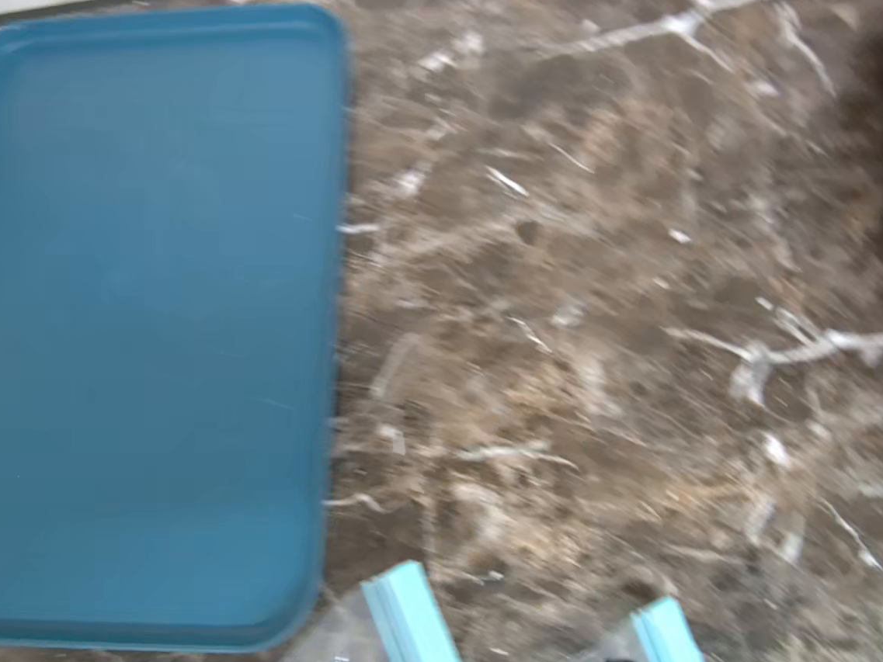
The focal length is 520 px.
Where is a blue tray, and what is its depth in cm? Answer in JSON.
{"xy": [99, 318], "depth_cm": 31.2}
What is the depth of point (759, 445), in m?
0.265
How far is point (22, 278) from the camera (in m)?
0.325
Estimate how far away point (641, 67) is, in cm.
33.5
